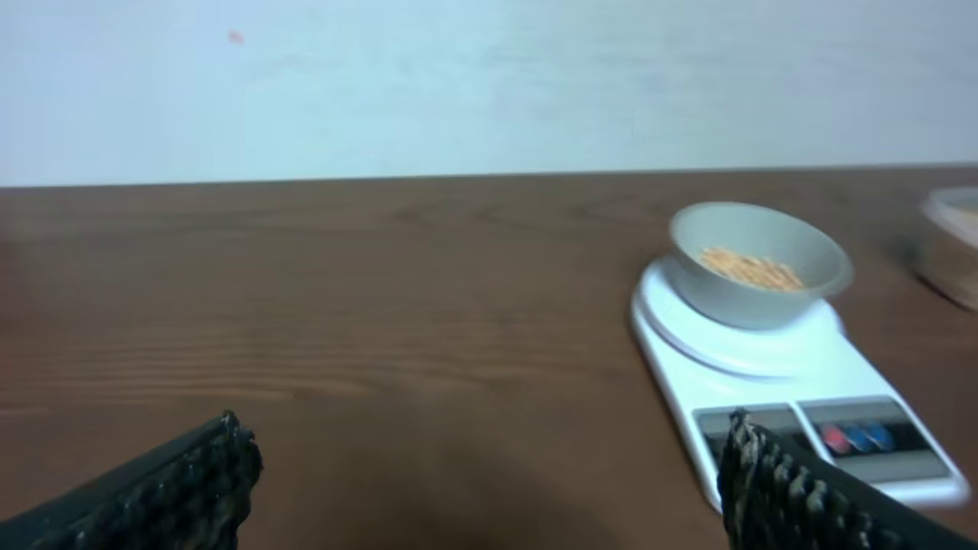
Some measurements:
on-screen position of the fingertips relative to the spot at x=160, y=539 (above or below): Above.
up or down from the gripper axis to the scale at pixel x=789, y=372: Down.
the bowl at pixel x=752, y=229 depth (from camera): 40.6 centimeters.
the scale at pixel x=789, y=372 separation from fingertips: 31.8 centimeters.
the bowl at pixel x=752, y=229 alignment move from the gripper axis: 21.4 centimeters to the right, 7.3 centimeters down.
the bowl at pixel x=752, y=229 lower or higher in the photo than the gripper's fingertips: Higher.
